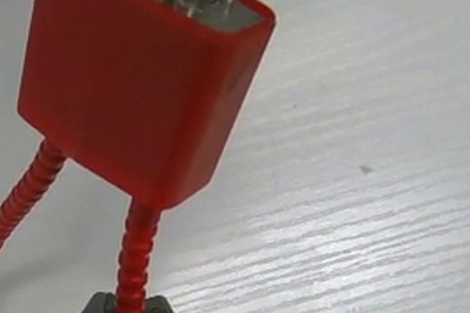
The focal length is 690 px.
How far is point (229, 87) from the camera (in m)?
0.093
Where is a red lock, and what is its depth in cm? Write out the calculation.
Pixel: (136, 76)
Endpoints: (31, 23), (238, 110)
Apparent span = sqrt((238 - 31)^2 + (110 - 23)^2) = 225 px
Actual span ≈ 3.3 cm
Distance from the camera = focal length * actual span / apparent span = 690 * 3.3 / 225 = 10.1 cm
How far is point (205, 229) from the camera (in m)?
0.215
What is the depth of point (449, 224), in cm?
21.6
